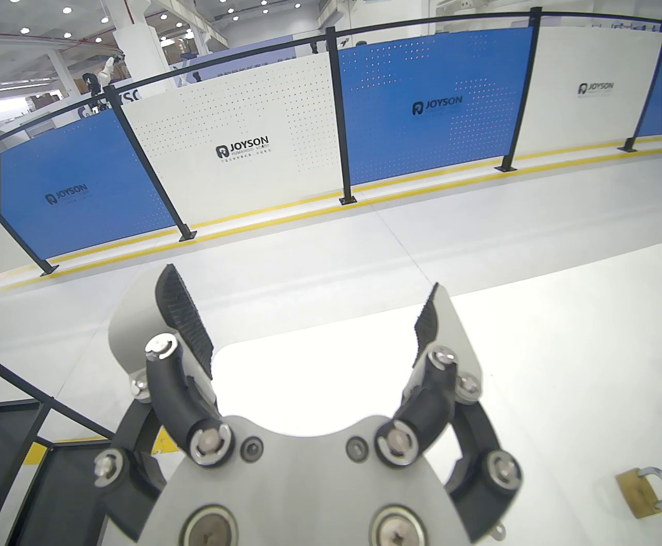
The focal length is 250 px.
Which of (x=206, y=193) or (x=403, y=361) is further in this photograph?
(x=206, y=193)

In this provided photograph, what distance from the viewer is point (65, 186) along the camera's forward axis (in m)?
1.83

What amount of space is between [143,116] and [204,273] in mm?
1166

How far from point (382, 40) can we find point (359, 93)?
344 mm

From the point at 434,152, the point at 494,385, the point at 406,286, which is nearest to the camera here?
the point at 494,385

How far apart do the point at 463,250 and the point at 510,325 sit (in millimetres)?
1235

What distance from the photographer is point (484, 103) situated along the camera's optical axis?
1797mm

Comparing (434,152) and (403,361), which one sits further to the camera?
(434,152)

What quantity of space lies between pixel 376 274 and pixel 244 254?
963 mm

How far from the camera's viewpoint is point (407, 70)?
162.8 centimetres

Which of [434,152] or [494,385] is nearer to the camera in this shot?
[494,385]

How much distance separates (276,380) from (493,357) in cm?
33.2

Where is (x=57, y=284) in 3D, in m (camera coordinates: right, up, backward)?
(-2.193, -0.070, -1.985)

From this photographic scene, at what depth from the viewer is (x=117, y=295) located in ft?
5.71

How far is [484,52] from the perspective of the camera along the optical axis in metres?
1.59

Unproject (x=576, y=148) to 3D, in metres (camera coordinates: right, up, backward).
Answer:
(2.486, 1.202, -2.118)

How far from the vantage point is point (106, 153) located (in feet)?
5.70

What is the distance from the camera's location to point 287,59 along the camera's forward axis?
1.55m

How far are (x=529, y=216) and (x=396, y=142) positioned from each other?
107.9cm

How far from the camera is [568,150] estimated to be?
83.52 inches

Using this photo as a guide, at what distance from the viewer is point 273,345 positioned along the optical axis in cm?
44.1

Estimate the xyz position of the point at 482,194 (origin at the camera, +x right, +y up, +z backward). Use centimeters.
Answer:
(129.7, 62.6, -184.0)

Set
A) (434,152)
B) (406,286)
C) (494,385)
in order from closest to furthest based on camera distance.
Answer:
(494,385) → (406,286) → (434,152)
